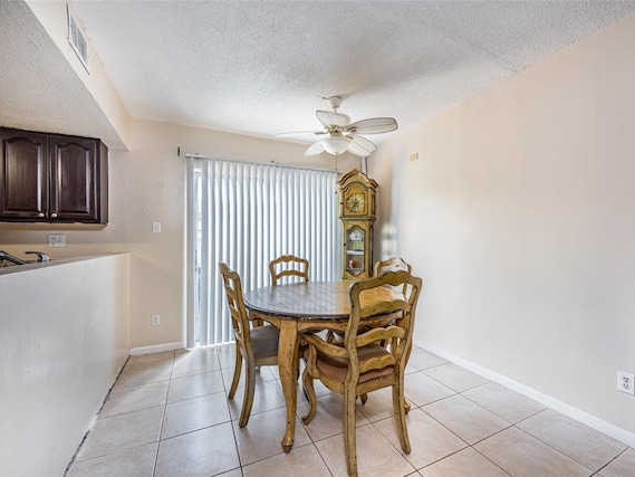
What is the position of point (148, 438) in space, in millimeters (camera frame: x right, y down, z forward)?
(-1015, 1210, 1799)

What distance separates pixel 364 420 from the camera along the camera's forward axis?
1924 mm

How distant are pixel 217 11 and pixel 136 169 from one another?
2.05 m

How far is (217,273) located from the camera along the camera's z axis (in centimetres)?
334

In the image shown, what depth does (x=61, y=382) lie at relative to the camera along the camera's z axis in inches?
58.7

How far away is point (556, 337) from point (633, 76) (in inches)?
66.5

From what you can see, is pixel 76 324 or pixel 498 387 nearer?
pixel 76 324

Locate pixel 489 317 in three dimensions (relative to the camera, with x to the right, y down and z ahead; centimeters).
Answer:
(149, 69, 244)

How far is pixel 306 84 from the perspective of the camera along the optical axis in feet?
7.84

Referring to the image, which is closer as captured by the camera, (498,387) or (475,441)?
(475,441)

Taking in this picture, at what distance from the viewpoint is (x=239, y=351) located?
212 cm

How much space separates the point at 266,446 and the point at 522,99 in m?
3.01

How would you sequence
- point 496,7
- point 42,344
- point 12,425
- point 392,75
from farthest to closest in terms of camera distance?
point 392,75 → point 496,7 → point 42,344 → point 12,425

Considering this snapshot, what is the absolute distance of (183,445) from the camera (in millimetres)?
1734

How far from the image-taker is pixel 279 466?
1.55 meters

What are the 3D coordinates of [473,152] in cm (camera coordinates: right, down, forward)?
(143, -78, 258)

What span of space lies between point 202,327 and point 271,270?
1103 mm

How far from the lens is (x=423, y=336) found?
3174mm

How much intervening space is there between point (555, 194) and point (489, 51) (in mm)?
1100

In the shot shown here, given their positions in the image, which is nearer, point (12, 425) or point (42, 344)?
point (12, 425)

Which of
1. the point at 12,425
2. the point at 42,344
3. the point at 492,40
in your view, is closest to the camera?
the point at 12,425

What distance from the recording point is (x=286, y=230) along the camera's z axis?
3.66 meters

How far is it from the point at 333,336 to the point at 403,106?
225 cm
